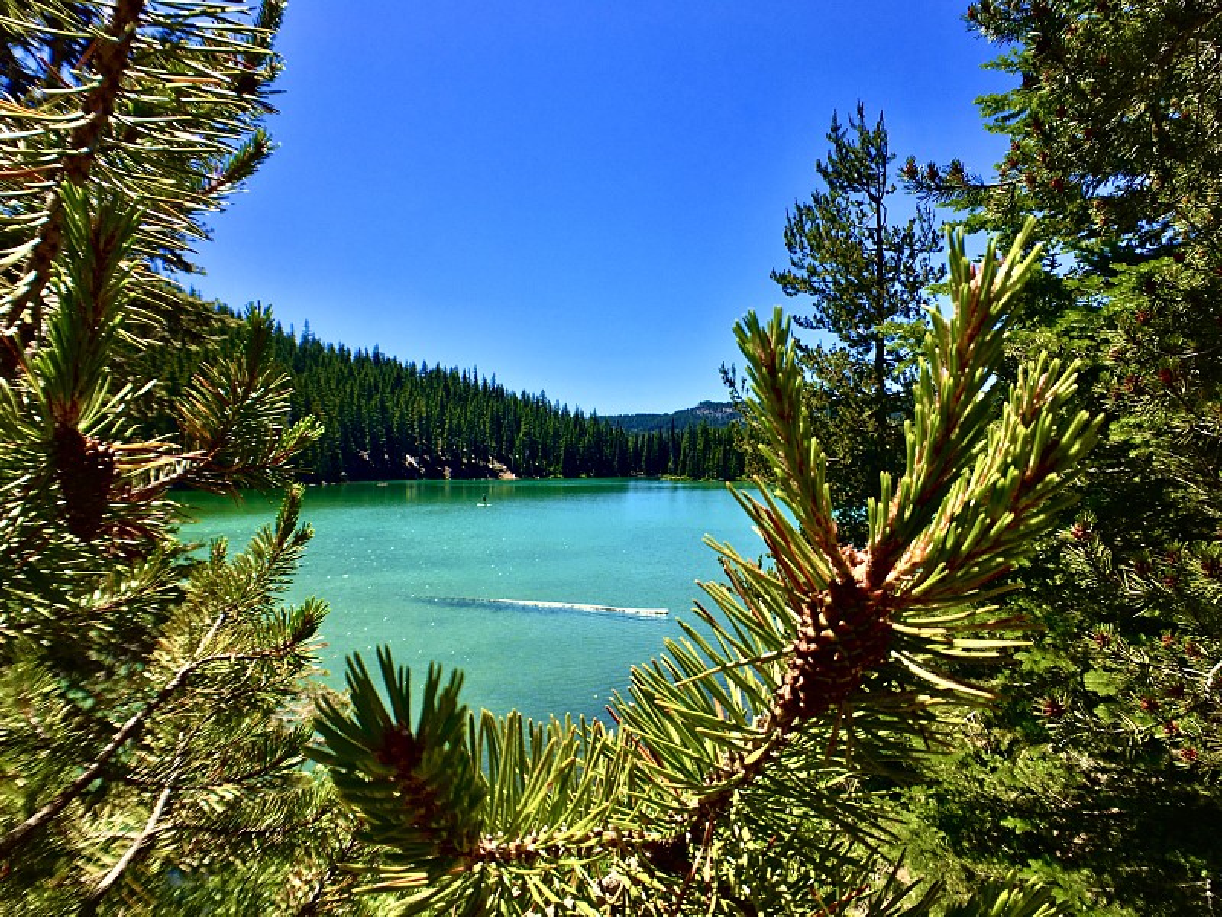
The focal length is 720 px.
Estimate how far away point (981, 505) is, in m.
0.207
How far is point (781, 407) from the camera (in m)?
0.207
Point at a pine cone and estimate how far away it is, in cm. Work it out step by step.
Position in the image: (833, 651)
Edge pixels: (793, 719), (866, 593)
Size in pixels = √((866 − 793)² + (719 − 593)²) = 146 px
True size ≈ 4.2 cm
Depth = focal length × true size / size in pixels = 720 × 4.2 / 146 = 20.7 cm
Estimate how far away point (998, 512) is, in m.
0.207
